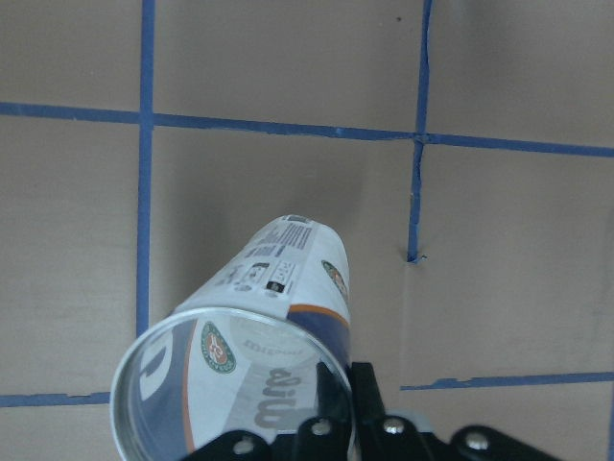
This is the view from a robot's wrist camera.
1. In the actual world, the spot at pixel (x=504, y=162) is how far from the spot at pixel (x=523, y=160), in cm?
around 2.1 centimetres
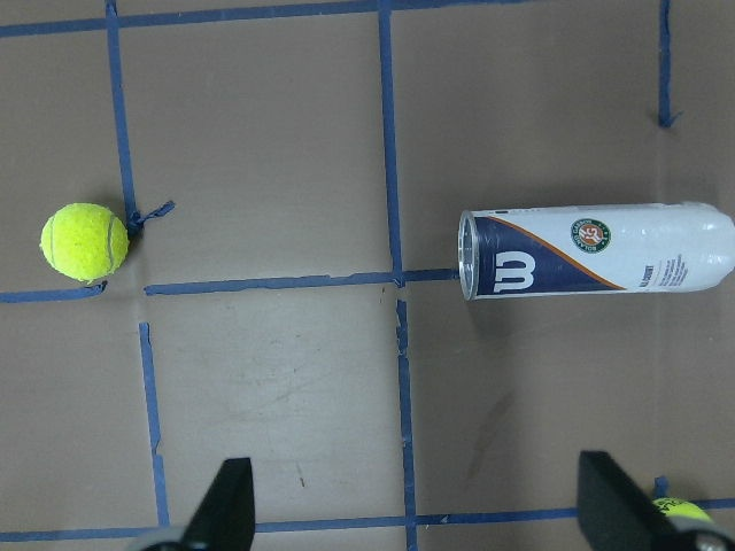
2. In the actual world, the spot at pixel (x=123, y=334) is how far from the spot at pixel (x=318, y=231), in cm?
around 20.8 centimetres
